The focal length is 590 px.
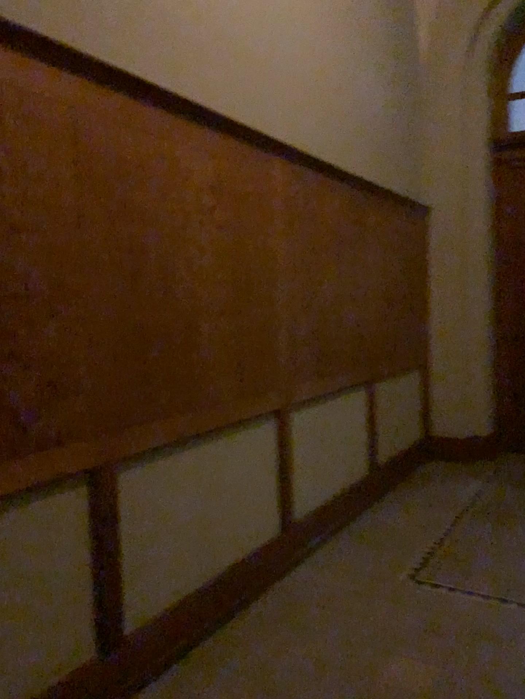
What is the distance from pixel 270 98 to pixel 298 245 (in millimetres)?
816

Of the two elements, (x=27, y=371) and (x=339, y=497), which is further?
(x=339, y=497)

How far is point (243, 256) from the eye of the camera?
115 inches

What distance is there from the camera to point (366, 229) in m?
4.38

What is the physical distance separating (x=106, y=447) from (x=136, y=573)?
21.5 inches

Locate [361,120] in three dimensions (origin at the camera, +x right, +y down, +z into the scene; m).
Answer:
(0.74, -1.64, 4.34)

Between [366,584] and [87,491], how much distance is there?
158cm

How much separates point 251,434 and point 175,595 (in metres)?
0.87

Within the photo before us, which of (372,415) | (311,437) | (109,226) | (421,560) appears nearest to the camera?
(109,226)

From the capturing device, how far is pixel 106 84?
6.82 ft

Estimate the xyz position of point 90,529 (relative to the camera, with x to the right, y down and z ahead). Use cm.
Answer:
(-60, 66, 206)

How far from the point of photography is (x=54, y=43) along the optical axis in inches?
75.2

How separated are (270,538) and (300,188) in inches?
78.7

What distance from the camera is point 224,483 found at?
111 inches

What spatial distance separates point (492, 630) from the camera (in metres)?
2.48

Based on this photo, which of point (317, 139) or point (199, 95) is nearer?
point (199, 95)

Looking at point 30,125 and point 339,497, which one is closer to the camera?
point 30,125

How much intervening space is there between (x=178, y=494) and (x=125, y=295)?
35.4 inches

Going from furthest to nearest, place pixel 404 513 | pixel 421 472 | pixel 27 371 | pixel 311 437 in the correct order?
pixel 421 472 → pixel 404 513 → pixel 311 437 → pixel 27 371

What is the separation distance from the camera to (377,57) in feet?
15.2

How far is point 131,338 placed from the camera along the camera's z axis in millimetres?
2217

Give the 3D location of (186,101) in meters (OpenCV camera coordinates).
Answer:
(-0.32, -1.03, 2.52)

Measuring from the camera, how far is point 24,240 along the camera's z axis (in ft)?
5.89
